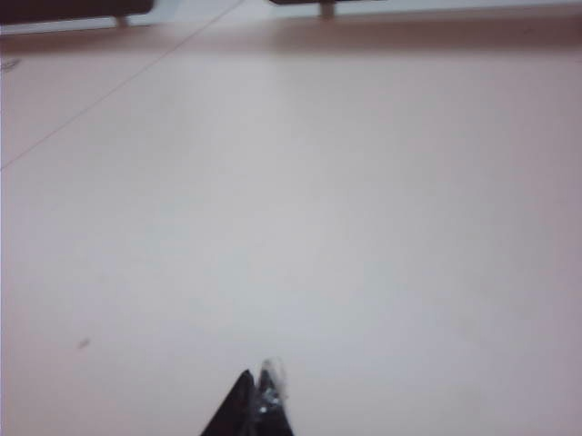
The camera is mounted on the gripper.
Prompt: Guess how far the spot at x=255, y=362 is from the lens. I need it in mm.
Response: Approximately 208 millimetres.

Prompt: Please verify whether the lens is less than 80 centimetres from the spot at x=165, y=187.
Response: yes

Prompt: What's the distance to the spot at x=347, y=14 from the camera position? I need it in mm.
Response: 581 millimetres or so.

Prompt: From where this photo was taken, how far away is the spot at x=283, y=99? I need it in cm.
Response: Estimated at 42.3 centimetres.

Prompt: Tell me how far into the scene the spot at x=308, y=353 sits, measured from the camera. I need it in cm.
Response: Its depth is about 20.6 centimetres.

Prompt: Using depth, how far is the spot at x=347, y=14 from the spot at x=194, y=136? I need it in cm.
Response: It's about 32.4 centimetres.

